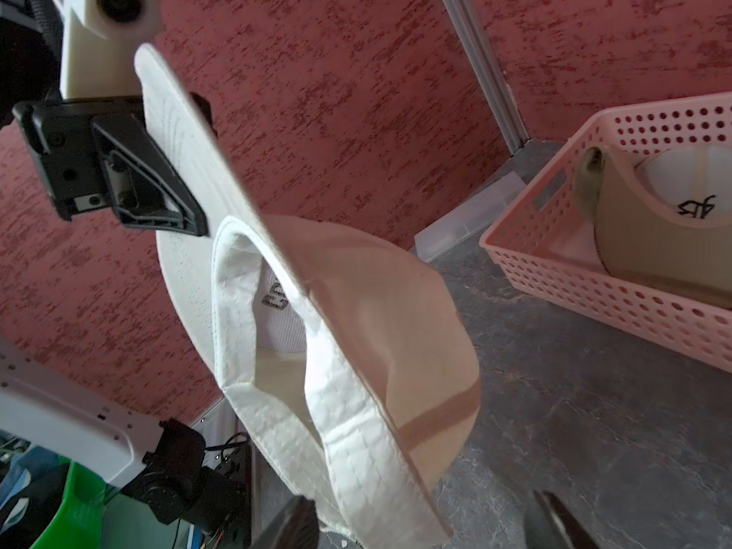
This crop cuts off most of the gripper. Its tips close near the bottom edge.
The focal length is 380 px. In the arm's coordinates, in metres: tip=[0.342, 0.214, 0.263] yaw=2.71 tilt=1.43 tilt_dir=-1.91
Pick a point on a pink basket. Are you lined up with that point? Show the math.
Pink basket: at (703, 319)
Spot straight below the gripper: below the image
Offset right in the image ~ 0.134 m
Offset up in the image ~ 0.170 m
Image right, in the arm's axes = (cos(yaw), sin(yaw)) = (cos(2.71), sin(2.71)) = (-0.908, 0.418)
Image up, in the arm's axes = (-sin(yaw), cos(yaw)) = (-0.418, -0.908)
Move = offset right * image right + offset up * image up = 0.134 * (-0.908, 0.418) + 0.170 * (-0.418, -0.908) = (-0.193, -0.098) m
Target = tip + move = (0.342, 0.214) + (-0.193, -0.098) = (0.149, 0.116) m
Distance to move = sqrt((-0.193)**2 + (-0.098)**2) = 0.216 m
Lined up (within 0.02 m)? 0.216 >= 0.02, so no
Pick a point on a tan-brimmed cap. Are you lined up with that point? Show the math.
Tan-brimmed cap: at (703, 232)
Spot straight below the gripper: below the image
Offset right in the image ~ 0.192 m
Offset up in the image ~ 0.280 m
Image right, in the arm's axes = (cos(yaw), sin(yaw)) = (cos(2.71), sin(2.71)) = (-0.908, 0.418)
Image up, in the arm's axes = (-sin(yaw), cos(yaw)) = (-0.418, -0.908)
Move = offset right * image right + offset up * image up = 0.192 * (-0.908, 0.418) + 0.280 * (-0.418, -0.908) = (-0.291, -0.174) m
Target = tip + move = (0.342, 0.214) + (-0.291, -0.174) = (0.051, 0.040) m
Distance to move = sqrt((-0.291)**2 + (-0.174)**2) = 0.339 m
Lined up (within 0.02 m)? 0.339 >= 0.02, so no
